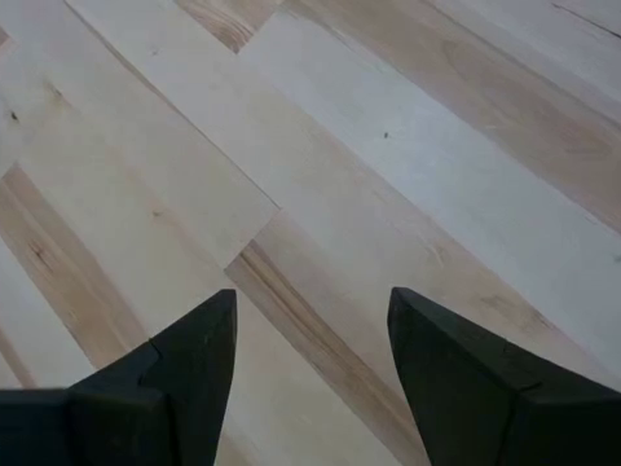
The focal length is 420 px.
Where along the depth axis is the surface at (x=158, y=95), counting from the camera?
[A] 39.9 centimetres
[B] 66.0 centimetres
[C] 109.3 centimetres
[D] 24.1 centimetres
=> D
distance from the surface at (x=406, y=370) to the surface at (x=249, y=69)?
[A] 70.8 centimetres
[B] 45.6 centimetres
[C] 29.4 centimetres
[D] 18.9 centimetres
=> D
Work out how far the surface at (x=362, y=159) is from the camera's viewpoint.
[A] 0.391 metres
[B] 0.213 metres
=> B
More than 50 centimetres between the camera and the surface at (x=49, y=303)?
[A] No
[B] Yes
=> A
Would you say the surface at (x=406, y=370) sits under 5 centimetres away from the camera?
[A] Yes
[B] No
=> B
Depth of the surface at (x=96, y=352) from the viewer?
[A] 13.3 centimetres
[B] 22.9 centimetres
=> B
